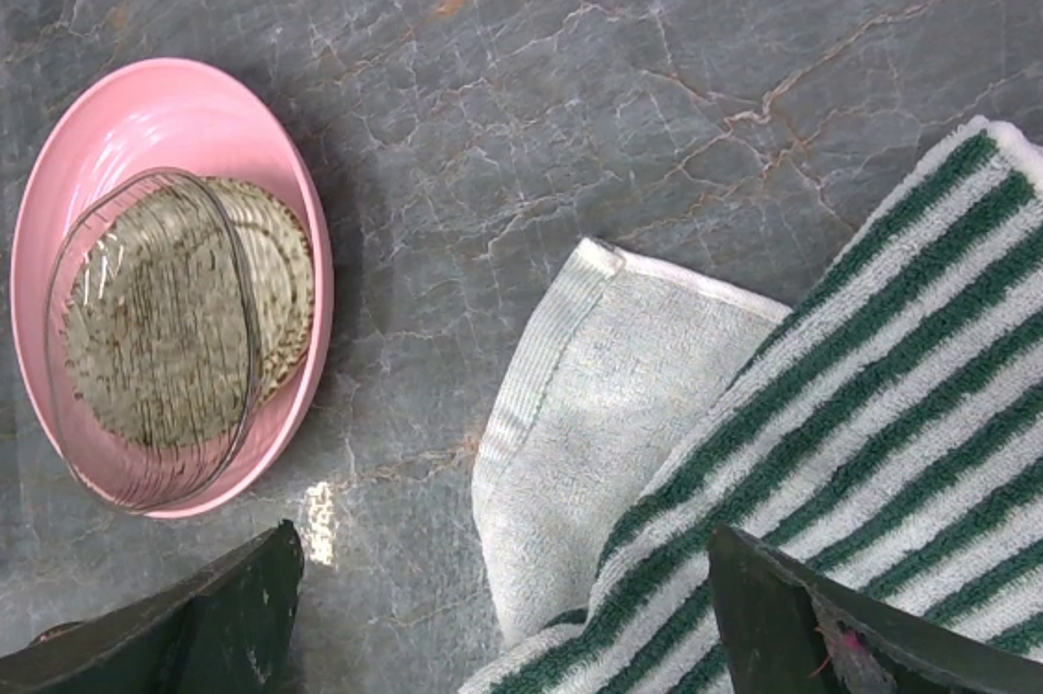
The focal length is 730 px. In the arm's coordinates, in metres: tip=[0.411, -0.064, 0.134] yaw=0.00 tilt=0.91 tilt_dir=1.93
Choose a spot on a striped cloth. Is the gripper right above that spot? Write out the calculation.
Striped cloth: pixel (910, 436)
Where the gripper would land: (625, 502)
Error right in the image ≈ 0.082 m
Error up in the image ≈ 0.021 m
Image right, in the arm's axes = (cos(yaw), sin(yaw)) = (cos(0.00), sin(0.00)) = (1.000, 0.000)
Image up, in the arm's axes = (-sin(yaw), cos(yaw)) = (0.000, 1.000)
Move = error right · image right + error up · image up = 0.082 · (1.000, 0.000) + 0.021 · (0.000, 1.000) = (0.082, 0.021) m
Goal = tip + move = (0.411, -0.064) + (0.082, 0.021) = (0.493, -0.043) m
Length of the move = √(0.082² + 0.021²) = 0.085 m
Lined up (within 0.02 m)? 0.085 ≥ 0.02, so no
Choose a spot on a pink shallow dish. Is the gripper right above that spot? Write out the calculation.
Pink shallow dish: pixel (164, 112)
Where the gripper would land: (625, 502)
Error right in the image ≈ -0.215 m
Error up in the image ≈ 0.169 m
Image right, in the arm's axes = (cos(yaw), sin(yaw)) = (cos(0.00), sin(0.00)) = (1.000, 0.000)
Image up, in the arm's axes = (-sin(yaw), cos(yaw)) = (0.000, 1.000)
Move = error right · image right + error up · image up = -0.215 · (1.000, 0.000) + 0.169 · (0.000, 1.000) = (-0.215, 0.169) m
Goal = tip + move = (0.411, -0.064) + (-0.215, 0.169) = (0.196, 0.105) m
Length of the move = √((-0.215)² + 0.169²) = 0.273 m
Lined up (within 0.02 m)? 0.273 ≥ 0.02, so no
